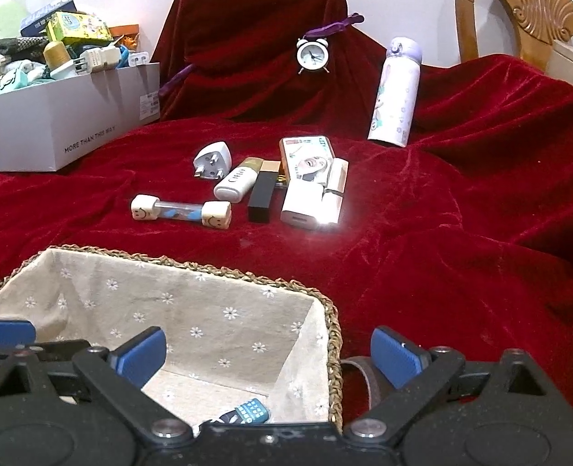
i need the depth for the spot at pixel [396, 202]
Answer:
approximately 33.4 cm
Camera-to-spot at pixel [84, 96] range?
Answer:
approximately 38.0 cm
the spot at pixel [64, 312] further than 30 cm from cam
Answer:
no
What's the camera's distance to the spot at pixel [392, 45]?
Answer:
approximately 47.6 cm
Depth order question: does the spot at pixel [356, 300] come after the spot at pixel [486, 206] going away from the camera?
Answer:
no
